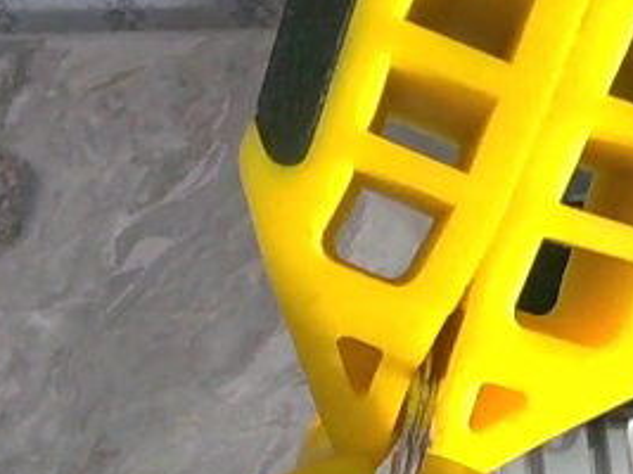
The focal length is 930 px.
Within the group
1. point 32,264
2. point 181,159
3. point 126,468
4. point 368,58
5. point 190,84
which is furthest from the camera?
point 190,84

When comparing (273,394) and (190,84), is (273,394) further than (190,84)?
No

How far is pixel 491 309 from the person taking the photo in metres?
0.088

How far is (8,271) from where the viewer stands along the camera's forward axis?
554mm

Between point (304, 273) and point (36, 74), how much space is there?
25.75 inches

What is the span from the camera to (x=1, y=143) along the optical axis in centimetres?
64.2

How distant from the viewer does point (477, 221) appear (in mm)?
85

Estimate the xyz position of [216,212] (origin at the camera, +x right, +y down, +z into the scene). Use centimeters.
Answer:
(-6.0, -1.6, 57.2)

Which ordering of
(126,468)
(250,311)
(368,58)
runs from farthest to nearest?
(250,311) > (126,468) > (368,58)

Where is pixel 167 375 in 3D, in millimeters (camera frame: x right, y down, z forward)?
(-76, 70, 489)

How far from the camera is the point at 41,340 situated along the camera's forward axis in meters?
0.514

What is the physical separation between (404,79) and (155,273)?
46.8 cm

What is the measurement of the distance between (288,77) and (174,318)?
440 mm

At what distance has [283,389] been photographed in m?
0.475

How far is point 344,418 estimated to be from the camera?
9.5cm

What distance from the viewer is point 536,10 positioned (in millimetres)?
79

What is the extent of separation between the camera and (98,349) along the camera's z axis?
506mm

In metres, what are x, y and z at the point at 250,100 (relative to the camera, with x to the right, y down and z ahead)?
(-0.046, -0.096, 0.648)

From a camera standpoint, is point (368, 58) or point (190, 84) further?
point (190, 84)

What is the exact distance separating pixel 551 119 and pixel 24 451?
0.432 metres

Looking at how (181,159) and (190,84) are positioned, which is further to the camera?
(190,84)

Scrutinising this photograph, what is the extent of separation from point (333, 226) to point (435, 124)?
1.5cm

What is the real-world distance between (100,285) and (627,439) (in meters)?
0.294
